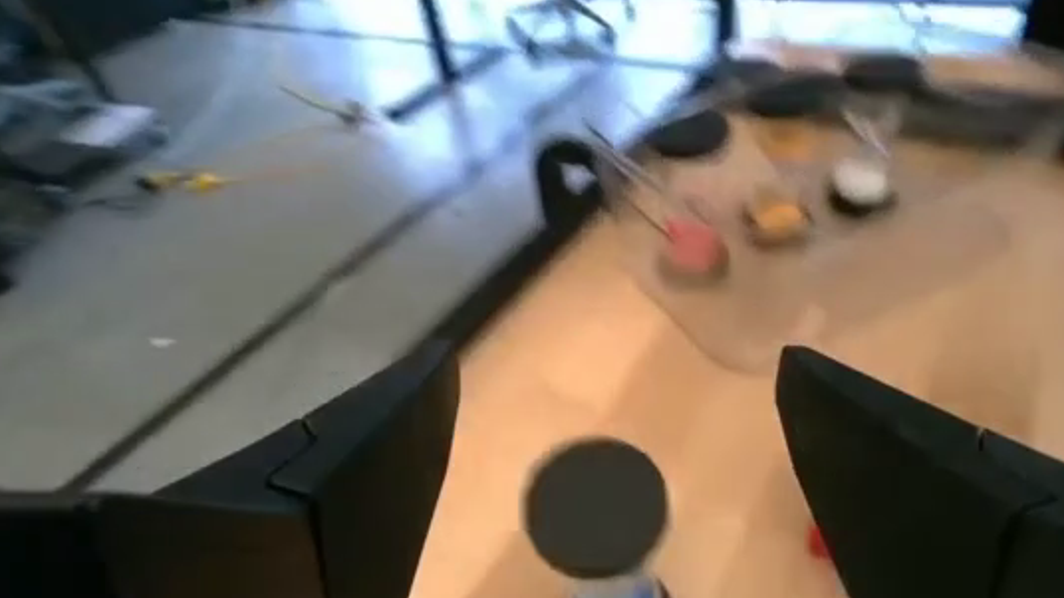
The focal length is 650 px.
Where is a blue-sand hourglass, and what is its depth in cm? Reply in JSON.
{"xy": [596, 503], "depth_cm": 20.0}
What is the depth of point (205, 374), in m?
1.668
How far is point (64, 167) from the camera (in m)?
2.582
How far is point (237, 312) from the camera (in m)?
1.853
